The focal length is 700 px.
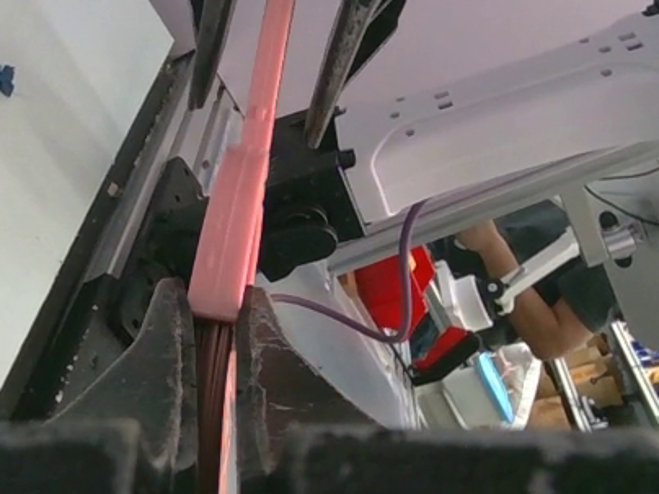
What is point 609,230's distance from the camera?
103.4 centimetres

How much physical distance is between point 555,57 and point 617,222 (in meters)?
0.666

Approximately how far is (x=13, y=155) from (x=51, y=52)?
110 mm

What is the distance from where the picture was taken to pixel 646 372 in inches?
180.77

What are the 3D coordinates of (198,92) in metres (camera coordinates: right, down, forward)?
(-0.042, -0.049, 0.216)

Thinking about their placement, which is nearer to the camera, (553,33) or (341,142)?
(341,142)

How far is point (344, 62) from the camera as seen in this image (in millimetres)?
212

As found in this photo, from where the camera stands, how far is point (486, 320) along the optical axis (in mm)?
1484

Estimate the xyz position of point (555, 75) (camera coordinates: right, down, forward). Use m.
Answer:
(0.125, -0.097, 0.410)

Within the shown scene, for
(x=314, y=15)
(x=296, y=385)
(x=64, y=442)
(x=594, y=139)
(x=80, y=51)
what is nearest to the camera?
(x=64, y=442)

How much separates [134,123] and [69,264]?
17.8cm

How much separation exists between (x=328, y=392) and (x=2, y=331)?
0.282 meters

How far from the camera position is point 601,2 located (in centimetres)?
70.3

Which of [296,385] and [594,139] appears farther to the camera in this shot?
[594,139]

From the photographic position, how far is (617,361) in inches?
182.64

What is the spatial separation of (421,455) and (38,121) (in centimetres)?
42.7

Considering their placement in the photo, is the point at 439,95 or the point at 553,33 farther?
the point at 553,33

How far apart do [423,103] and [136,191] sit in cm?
20.7

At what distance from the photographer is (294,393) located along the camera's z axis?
0.087m

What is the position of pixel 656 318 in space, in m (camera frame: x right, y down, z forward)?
(0.461, 0.101, 1.075)

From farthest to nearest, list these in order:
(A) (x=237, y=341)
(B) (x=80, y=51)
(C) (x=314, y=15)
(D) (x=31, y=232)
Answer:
(C) (x=314, y=15) > (B) (x=80, y=51) > (D) (x=31, y=232) > (A) (x=237, y=341)

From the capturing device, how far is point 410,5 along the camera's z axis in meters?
0.701

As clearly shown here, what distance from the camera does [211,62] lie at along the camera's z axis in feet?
0.690
